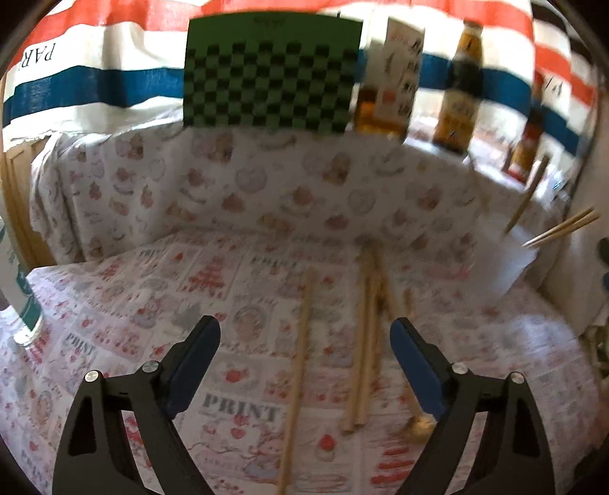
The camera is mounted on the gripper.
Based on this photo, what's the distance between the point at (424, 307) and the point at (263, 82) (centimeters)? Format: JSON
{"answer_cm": 29}
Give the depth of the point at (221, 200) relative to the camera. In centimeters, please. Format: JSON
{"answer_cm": 27}
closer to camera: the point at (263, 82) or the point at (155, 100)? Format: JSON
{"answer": "point at (263, 82)"}
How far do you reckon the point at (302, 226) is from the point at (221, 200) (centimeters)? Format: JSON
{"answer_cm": 11}
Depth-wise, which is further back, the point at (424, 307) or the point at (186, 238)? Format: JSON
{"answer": "point at (186, 238)"}
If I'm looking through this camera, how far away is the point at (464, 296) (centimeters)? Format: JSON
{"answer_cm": 25}
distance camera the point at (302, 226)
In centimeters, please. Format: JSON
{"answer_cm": 30}
